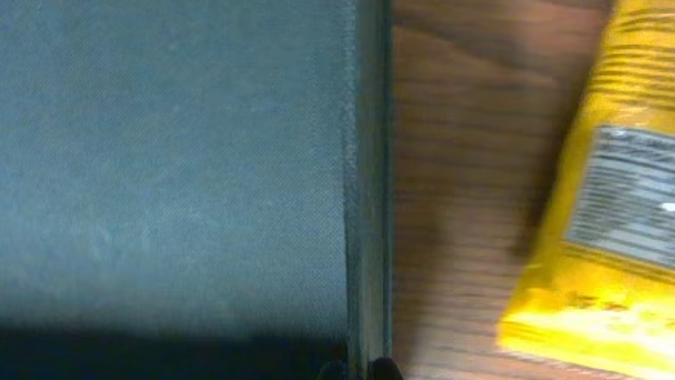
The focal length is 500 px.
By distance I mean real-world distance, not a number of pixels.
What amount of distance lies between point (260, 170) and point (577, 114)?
92 mm

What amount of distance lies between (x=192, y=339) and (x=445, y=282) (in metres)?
0.08

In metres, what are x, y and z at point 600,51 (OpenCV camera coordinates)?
(0.072, -0.038, 0.137)

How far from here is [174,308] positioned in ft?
0.53

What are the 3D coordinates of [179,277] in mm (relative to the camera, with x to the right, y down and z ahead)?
(-51, 28, 160)

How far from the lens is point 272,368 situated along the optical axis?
0.15 meters

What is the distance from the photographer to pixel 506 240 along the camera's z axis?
14.9 cm

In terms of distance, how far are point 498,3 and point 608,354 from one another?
0.10 metres

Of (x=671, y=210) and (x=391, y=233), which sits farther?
(x=391, y=233)

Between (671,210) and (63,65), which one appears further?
(63,65)

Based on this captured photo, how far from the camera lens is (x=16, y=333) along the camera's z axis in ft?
0.56

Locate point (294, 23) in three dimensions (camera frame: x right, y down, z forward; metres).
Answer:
(-0.013, -0.049, 0.151)

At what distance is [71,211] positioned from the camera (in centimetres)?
16.4

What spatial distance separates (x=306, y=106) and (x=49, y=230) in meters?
0.10

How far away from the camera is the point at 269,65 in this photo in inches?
6.01

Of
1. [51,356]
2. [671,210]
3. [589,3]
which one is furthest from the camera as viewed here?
[51,356]

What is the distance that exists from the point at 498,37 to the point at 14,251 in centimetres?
17.0

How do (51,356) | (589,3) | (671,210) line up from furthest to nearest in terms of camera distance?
(51,356) > (589,3) > (671,210)

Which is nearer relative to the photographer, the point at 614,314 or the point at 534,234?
the point at 614,314

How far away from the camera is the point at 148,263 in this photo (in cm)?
16.1

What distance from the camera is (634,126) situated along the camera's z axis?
0.398 ft

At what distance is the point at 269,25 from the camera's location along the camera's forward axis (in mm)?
152

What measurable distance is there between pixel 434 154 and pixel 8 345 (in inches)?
6.18
